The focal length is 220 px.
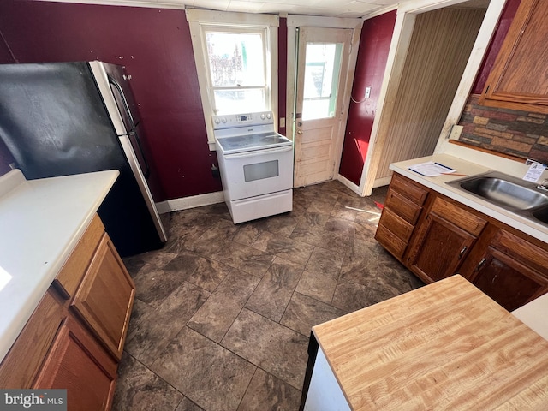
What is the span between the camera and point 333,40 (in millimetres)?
2410

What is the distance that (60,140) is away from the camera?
1.42 m

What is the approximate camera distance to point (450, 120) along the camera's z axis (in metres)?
1.74

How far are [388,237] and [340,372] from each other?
5.36ft

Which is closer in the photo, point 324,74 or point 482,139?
point 482,139

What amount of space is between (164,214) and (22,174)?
3.39 feet

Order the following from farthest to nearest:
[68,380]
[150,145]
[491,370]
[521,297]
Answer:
1. [150,145]
2. [521,297]
3. [68,380]
4. [491,370]

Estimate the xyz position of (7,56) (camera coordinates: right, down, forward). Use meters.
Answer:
(-2.03, -1.13, 1.64)

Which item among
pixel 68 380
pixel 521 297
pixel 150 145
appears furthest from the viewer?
pixel 150 145

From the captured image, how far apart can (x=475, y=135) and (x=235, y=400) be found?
2370 mm

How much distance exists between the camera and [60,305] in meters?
0.84

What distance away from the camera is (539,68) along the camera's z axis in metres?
1.10

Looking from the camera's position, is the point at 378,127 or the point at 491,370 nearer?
the point at 491,370

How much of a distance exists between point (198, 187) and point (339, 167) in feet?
6.84

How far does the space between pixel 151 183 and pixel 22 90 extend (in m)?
0.94

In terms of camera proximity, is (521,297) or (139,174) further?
(139,174)

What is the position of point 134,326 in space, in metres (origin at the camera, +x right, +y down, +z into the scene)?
(-0.94, 0.82, 1.45)

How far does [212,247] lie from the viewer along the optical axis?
212 cm

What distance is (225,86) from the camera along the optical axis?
2.33 meters

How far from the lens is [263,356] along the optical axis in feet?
4.26

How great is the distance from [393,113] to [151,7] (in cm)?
261

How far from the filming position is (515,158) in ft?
4.70

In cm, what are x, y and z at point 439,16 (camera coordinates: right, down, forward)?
(166, -189, 215)
